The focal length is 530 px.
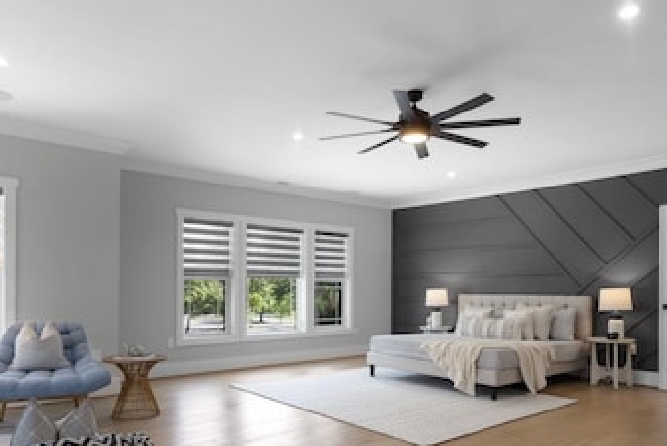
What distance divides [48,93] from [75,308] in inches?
85.1

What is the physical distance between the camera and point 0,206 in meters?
5.09

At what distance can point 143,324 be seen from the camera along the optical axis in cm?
648

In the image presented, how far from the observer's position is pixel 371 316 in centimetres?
912

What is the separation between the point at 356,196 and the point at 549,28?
5678 millimetres

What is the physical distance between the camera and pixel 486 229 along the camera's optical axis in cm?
808

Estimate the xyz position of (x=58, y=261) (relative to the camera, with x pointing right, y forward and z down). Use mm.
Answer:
(-2797, 5324, 415)

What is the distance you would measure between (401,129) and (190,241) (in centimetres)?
399

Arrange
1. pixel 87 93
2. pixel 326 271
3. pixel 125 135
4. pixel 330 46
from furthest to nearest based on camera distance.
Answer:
1. pixel 326 271
2. pixel 125 135
3. pixel 87 93
4. pixel 330 46

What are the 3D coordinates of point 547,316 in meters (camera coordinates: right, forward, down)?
(2.68, 6.57, 1.20)

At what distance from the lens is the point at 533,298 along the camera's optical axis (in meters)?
7.24

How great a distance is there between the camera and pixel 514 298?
7.46m

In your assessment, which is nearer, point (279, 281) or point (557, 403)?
point (557, 403)

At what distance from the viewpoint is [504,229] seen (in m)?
7.85

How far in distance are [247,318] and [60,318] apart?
2808mm

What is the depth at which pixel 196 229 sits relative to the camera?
284 inches

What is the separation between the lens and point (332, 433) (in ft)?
13.1

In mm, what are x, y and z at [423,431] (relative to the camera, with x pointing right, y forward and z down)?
(706, 4007, 1652)

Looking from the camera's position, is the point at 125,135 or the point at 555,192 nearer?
the point at 125,135

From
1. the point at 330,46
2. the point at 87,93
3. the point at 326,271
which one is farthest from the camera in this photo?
the point at 326,271

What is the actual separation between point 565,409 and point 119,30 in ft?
15.7

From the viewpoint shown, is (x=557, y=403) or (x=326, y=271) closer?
(x=557, y=403)

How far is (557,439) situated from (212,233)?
5097 millimetres
